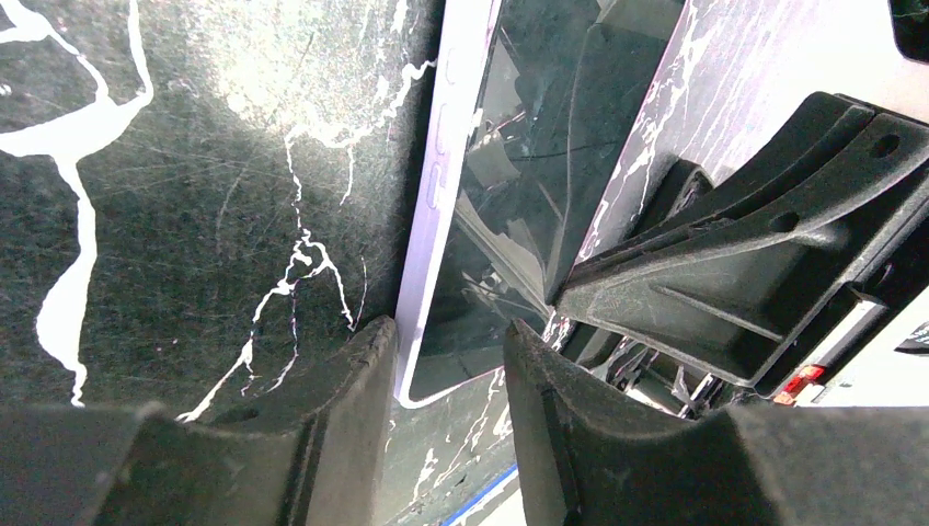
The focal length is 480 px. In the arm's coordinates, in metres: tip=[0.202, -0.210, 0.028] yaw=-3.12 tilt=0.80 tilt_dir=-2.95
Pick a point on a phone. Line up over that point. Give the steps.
Phone: at (547, 65)
Going straight down, the gripper lands at: (444, 320)
Offset right in the picture ≈ 0.041 m
Offset up in the picture ≈ 0.068 m
Picture right, in the arm's axes = (cos(yaw), sin(yaw)) = (cos(-3.12), sin(-3.12)) = (-1.000, -0.022)
Picture up, in the arm's axes = (-sin(yaw), cos(yaw)) = (0.022, -1.000)
Move = offset right · picture right + offset up · picture up = 0.041 · (-1.000, -0.022) + 0.068 · (0.022, -1.000) = (-0.040, -0.069) m
Goal = tip + move = (0.202, -0.210) + (-0.040, -0.069) = (0.162, -0.279) m
Length of the move = √((-0.040)² + (-0.069)²) = 0.080 m
Already lined up (within 0.02 m)? 0.080 ≥ 0.02, so no
